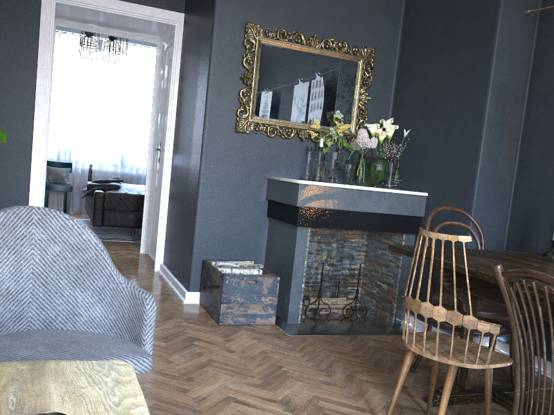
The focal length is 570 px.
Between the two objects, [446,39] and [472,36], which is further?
[446,39]

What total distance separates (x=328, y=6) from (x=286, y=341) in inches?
98.0

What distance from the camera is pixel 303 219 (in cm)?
375

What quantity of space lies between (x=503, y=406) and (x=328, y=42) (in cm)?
277

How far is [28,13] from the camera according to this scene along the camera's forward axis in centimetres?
461

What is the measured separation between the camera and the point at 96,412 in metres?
1.03

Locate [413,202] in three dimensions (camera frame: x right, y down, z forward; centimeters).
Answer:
(96, -3, 402)

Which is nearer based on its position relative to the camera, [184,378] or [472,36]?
[184,378]

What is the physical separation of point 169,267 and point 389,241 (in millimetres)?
1883

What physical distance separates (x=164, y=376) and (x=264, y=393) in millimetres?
483

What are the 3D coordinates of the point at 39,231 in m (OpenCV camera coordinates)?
(-0.79, 0.08, 1.91)

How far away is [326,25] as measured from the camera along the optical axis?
430 centimetres

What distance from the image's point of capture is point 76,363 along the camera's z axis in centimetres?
126

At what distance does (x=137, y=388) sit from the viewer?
1.16 m

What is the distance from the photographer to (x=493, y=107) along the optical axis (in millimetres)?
3565

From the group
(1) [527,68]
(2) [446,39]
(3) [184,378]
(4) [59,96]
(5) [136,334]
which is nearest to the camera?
(5) [136,334]

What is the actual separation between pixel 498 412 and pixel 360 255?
79.6 inches

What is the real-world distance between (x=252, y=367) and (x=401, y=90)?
257cm

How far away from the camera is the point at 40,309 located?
6.25 feet

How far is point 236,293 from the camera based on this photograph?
362cm

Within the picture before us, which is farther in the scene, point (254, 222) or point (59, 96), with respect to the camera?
point (59, 96)

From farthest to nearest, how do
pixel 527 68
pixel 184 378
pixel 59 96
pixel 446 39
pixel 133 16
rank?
pixel 59 96
pixel 133 16
pixel 446 39
pixel 527 68
pixel 184 378

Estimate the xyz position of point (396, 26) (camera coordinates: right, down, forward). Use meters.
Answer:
(0.93, -1.42, 4.51)
